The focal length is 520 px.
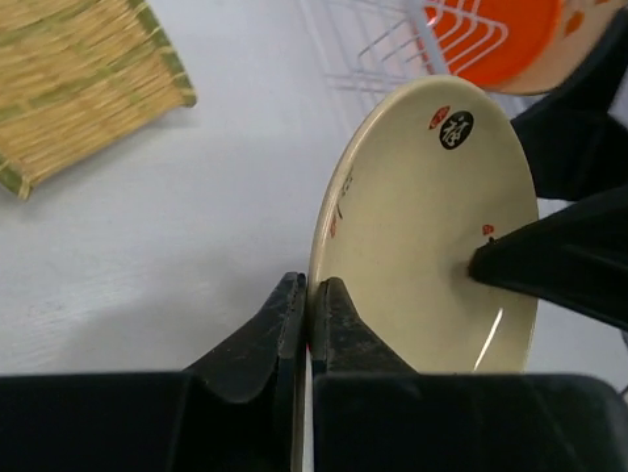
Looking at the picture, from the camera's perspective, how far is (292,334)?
106 millimetres

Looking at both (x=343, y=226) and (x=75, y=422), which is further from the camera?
(x=343, y=226)

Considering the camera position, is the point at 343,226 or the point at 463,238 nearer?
the point at 343,226

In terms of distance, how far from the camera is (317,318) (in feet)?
0.385

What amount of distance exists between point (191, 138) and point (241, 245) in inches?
3.12

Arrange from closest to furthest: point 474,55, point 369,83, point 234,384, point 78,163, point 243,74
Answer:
point 234,384, point 78,163, point 243,74, point 369,83, point 474,55

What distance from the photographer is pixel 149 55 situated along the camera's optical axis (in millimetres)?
317

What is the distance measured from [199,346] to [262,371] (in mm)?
232

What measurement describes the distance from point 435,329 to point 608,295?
6.7 centimetres

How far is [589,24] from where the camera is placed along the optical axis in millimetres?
487

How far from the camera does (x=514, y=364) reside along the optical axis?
0.203 meters

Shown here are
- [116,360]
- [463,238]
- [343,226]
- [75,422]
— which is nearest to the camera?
[75,422]

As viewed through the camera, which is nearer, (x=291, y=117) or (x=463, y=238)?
(x=463, y=238)

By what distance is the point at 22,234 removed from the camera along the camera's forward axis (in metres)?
0.267

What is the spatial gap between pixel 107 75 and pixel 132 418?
1.005 ft

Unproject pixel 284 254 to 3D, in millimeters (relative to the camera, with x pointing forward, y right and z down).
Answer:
(361, -20, 13)

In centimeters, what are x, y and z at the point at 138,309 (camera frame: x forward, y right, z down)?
(28.9, -9.7, 4.1)

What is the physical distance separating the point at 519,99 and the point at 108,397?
736 millimetres

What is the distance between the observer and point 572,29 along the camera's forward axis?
500mm

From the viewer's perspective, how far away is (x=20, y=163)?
251 millimetres

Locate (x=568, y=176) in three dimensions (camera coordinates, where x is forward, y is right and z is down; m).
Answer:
(0.265, 0.135, -0.031)

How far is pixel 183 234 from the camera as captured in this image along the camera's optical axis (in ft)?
1.052

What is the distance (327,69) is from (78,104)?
0.236m
